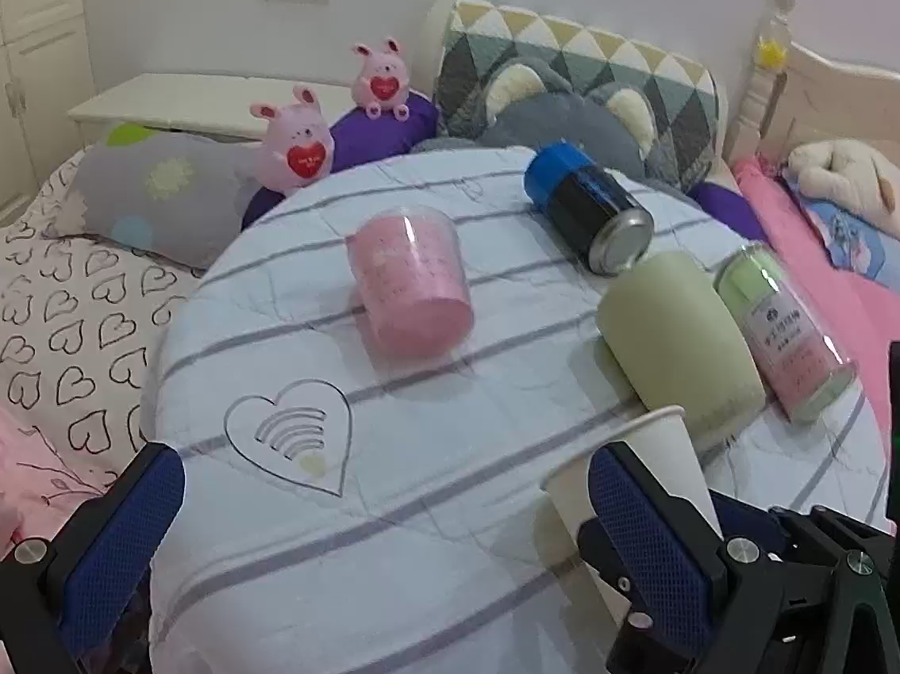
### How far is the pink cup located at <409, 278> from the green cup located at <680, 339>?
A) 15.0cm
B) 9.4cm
A

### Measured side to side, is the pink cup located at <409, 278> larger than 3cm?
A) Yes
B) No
A

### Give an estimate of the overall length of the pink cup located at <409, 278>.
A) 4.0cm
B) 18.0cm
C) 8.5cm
C

